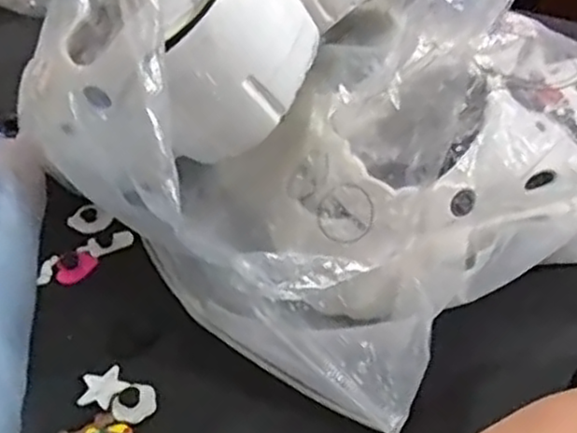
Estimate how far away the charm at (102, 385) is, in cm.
39.8
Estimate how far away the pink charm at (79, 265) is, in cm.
46.9
